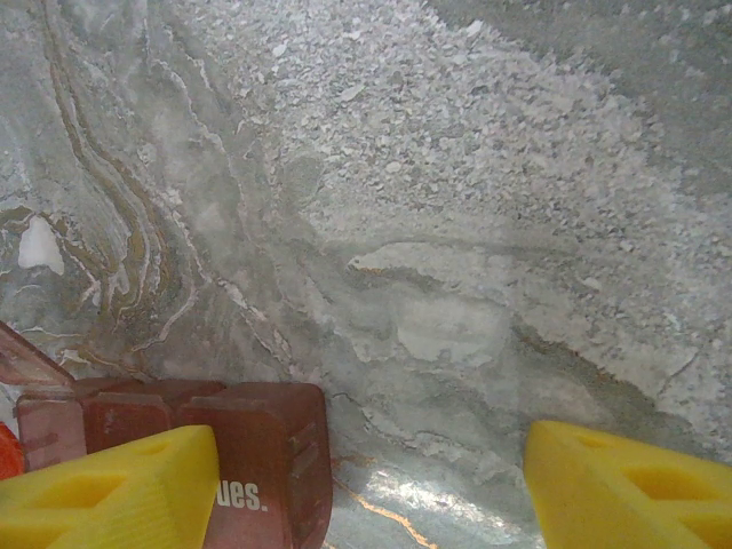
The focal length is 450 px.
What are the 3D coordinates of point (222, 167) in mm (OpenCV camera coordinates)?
(-38, -28, 117)

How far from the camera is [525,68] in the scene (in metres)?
0.09

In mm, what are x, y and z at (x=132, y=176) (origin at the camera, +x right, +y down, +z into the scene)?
(-68, -28, 128)

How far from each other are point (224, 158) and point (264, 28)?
3.4cm

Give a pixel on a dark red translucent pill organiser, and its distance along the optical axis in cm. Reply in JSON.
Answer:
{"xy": [257, 459], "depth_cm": 9.2}

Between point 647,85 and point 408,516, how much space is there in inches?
4.12

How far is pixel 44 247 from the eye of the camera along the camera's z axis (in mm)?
143

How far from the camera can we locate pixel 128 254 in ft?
0.43

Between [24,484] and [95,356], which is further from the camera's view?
[95,356]

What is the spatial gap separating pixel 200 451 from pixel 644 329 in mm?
89

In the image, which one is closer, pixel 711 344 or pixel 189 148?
pixel 711 344

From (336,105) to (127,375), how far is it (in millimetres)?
100

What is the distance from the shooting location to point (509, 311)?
0.310ft

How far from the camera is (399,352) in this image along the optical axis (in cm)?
10.3

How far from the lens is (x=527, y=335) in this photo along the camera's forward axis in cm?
9.3

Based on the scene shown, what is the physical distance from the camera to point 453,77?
0.313 ft

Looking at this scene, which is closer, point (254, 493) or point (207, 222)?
point (254, 493)

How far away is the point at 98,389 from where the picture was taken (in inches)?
4.36
